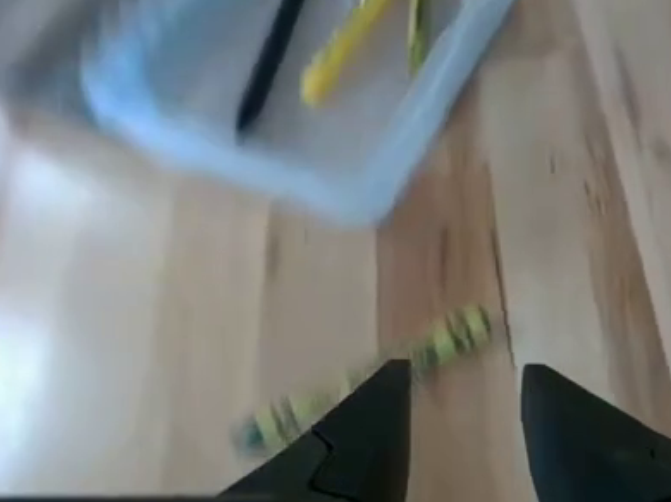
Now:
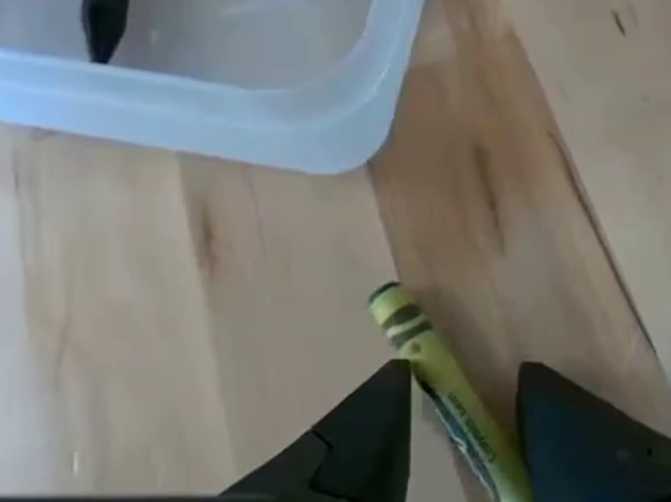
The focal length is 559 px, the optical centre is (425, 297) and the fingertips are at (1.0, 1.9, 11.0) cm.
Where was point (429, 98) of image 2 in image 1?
[423, 196]
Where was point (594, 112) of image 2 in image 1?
[521, 220]
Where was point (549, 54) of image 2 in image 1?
[505, 181]
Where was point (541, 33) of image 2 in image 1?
[503, 169]
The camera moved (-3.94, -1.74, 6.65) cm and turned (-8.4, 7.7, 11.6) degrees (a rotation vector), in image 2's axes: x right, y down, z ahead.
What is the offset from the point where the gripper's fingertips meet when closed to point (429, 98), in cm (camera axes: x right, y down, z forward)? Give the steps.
Same point in image 1: (423, 196)
Lens distortion: small
With the camera's turn undone = (423, 196) rotated by (8.4, -7.7, -11.6) degrees = (316, 118)
Shift in x = 316 - 429 = -113 px
Pixels from centre = 316 - 425 = -109 px
Depth = (focal length * move right - pixels from centre * move ahead) / shift = (559 * (-3.94) - (-109) * 6.65) / (-113) = (-2202.46 - (-724.85)) / (-113) = -1477.61 / (-113) = 13.1 cm
Right of the camera = (x - centre x) * depth / focal length = (429 - 425) * 13.1 / 559 = 0.1 cm
Down from the camera = (y - centre y) * depth / focal length = (98 - 297) * 13.1 / 559 = -4.7 cm
Offset = (right, down, depth) - fingertips = (0.1, -4.7, 13.1) - (1.0, 1.9, 11.0) = (-0.9, -6.6, 2.1) cm
Is that point where the fingertips would close? no
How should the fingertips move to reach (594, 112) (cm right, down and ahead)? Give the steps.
Same point in image 1: (521, 220)
Lens distortion: small
With the camera's turn undone = (521, 220) rotated by (8.4, -7.7, -11.6) degrees = (421, 125)
Shift in x = 421 - 594 = -173 px
Pixels from centre = 421 - 425 = -4 px
Depth = (focal length * move right - pixels from centre * move ahead) / shift = (559 * (-3.94) - (-4) * 6.65) / (-173) = (-2202.46 - (-26.6)) / (-173) = -2175.86 / (-173) = 12.6 cm
Right of the camera = (x - centre x) * depth / focal length = (594 - 425) * 12.6 / 559 = 3.8 cm
Down from the camera = (y - centre y) * depth / focal length = (112 - 297) * 12.6 / 559 = -4.2 cm
Offset = (right, down, depth) - fingertips = (3.8, -4.2, 12.6) - (1.0, 1.9, 11.0) = (2.8, -6.1, 1.6) cm
Is that point where the fingertips would close? no
